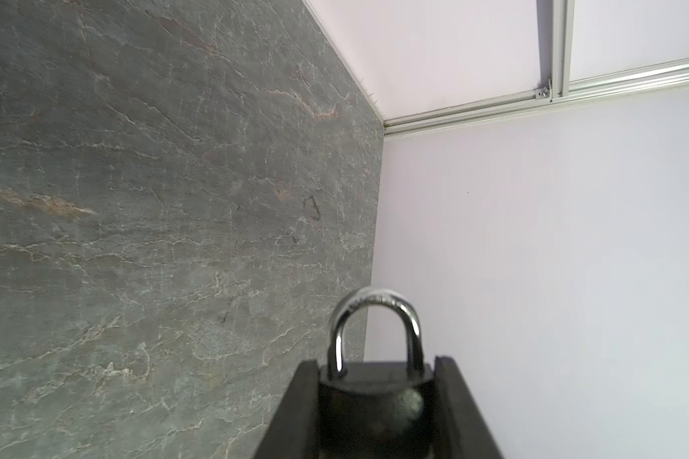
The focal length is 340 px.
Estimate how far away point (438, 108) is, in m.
0.82
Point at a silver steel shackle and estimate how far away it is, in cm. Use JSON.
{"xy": [371, 295], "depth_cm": 9.1}
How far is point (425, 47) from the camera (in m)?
0.66
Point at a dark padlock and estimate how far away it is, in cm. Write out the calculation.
Location: (374, 397)
Endpoints: (318, 391), (433, 389)
Size in pixels = sqrt((433 - 318)^2 + (391 - 389)^2) = 115 px
Actual size ≈ 2.9 cm
Distance from the camera = focal length * actual size / size in pixels = 340 * 2.9 / 115 = 8.6 cm
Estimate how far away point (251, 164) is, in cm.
41.5
